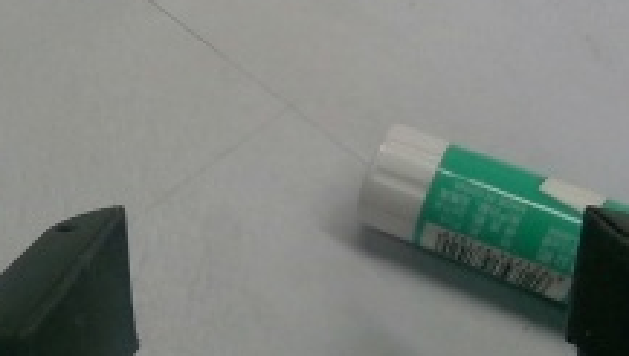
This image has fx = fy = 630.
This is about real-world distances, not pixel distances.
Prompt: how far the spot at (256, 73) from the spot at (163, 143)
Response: Around 1.5 inches, point to point.

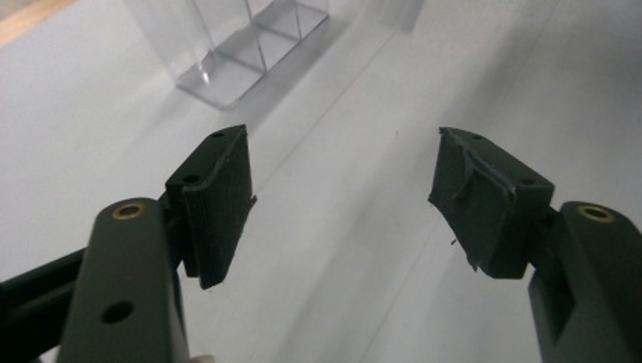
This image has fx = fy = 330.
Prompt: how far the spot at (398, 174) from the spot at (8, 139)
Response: Around 10.6 inches, point to point.

